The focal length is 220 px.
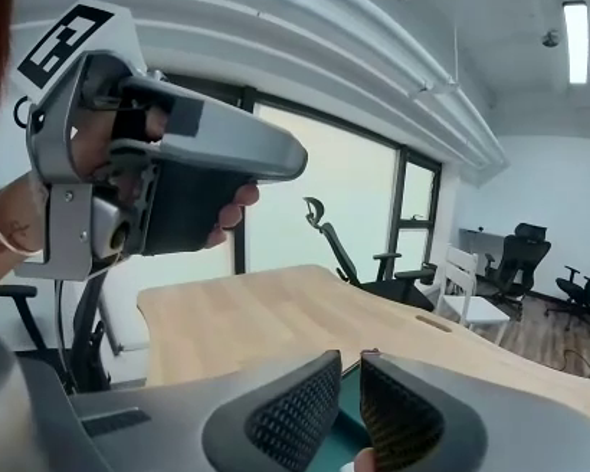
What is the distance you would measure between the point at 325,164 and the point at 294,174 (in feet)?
5.769

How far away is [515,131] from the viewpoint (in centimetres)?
212.0

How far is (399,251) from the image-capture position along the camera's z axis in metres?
2.481

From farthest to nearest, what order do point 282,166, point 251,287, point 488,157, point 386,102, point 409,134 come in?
point 488,157
point 409,134
point 386,102
point 251,287
point 282,166

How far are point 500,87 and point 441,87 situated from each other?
8.840 feet

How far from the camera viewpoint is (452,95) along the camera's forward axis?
46.64 inches

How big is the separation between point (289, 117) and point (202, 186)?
167.2 centimetres

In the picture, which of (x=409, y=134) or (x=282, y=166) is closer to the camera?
(x=282, y=166)

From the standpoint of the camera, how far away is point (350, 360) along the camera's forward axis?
437 millimetres

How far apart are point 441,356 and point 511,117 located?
419.2cm

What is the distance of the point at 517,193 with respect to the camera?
221.1 centimetres

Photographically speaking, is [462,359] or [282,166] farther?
[462,359]

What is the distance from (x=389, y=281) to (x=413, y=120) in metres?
1.515

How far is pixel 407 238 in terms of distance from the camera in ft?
8.235

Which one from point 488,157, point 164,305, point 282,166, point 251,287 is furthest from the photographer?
point 488,157

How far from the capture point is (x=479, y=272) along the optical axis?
278.7cm

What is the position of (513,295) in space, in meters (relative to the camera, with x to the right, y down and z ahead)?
(2.377, 0.681, 1.587)

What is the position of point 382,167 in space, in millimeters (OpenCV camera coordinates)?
(886, -730, 2082)

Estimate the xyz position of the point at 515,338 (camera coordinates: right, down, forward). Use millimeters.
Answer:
(2108, 1047, 1297)

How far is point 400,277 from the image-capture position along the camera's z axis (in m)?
1.093

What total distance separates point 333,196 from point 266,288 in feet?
4.140

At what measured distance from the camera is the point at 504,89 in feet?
6.757

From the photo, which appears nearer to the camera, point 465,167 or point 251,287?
point 251,287
